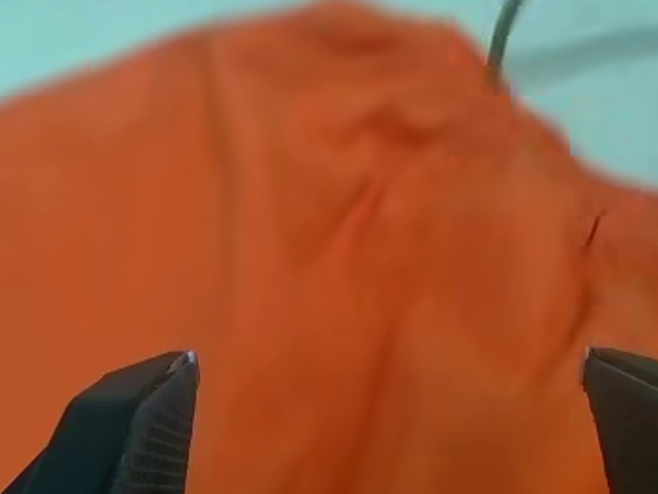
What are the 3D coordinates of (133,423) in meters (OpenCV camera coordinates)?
(-0.020, 0.018, 0.075)

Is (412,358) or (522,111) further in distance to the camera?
(522,111)

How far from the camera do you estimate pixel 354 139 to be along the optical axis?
29.4cm

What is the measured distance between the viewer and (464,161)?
298mm

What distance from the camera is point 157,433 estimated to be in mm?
82

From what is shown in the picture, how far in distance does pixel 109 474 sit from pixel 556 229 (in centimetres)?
22.7

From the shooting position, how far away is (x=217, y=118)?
289mm

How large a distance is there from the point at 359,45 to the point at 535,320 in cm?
14.7

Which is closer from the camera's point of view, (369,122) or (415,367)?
(415,367)

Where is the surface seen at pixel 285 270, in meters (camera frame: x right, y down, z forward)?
(-0.014, 0.008, 0.242)

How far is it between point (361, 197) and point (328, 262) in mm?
39

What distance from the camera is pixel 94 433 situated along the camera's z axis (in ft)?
0.238

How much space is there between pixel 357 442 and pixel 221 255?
0.080 m

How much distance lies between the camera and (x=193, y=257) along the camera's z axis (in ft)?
0.809

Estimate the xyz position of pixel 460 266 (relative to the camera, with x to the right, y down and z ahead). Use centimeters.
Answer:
(4.4, 0.7, 25.0)

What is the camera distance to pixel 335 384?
0.215 m

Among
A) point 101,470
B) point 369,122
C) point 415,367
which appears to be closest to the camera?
point 101,470

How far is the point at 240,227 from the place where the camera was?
0.251 m

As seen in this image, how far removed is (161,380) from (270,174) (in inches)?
7.23

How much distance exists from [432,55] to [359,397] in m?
0.179

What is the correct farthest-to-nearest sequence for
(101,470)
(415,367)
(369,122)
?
(369,122)
(415,367)
(101,470)

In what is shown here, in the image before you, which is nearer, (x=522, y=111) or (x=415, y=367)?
(x=415, y=367)

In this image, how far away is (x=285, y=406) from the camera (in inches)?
8.12
